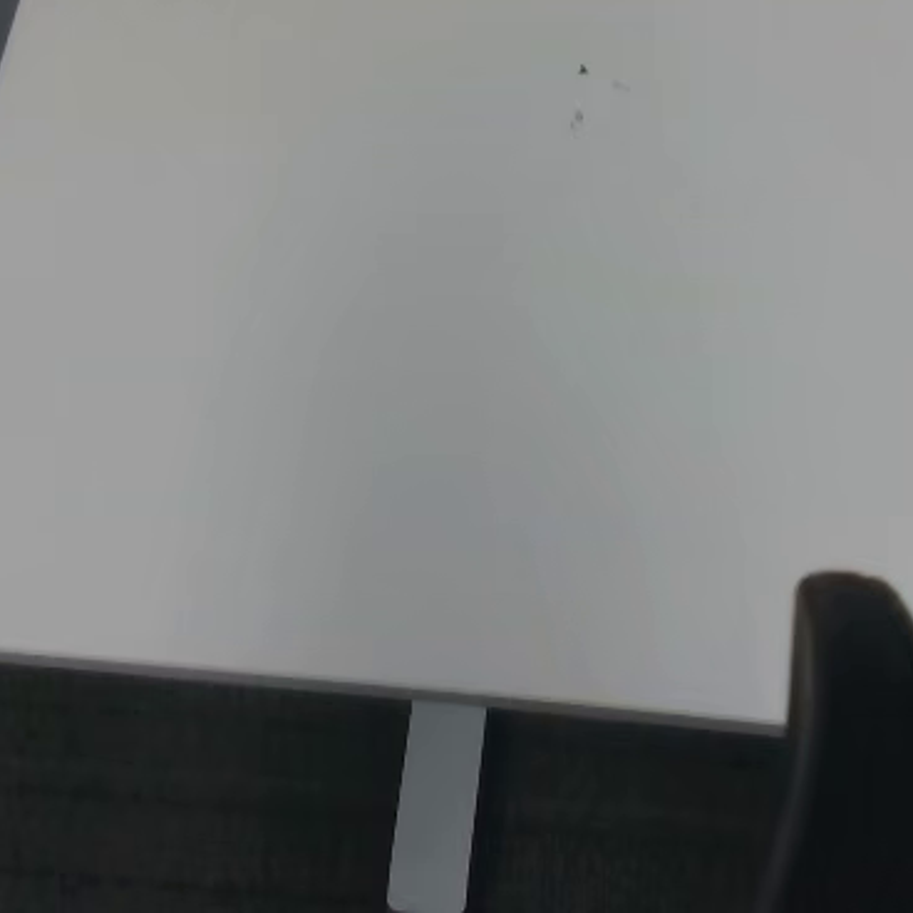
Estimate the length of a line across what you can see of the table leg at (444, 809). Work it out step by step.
True size ≈ 6.4 cm
Endpoints: (401, 805), (473, 813)
Size in pixels = √((473 − 401)² + (813 − 805)²) = 72 px
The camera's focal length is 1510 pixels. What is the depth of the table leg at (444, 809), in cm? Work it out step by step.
Depth = focal length × true size ÷ size in pixels = 1510 × 6.4 ÷ 72 = 134.2 cm
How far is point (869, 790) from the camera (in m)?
0.09
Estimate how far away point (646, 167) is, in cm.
56.2
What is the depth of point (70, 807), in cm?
138.7
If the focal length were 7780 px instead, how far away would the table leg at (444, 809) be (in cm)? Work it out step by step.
Depth = focal length × true size ÷ size in pixels = 7780 × 6.4 ÷ 72 = 691.6 cm
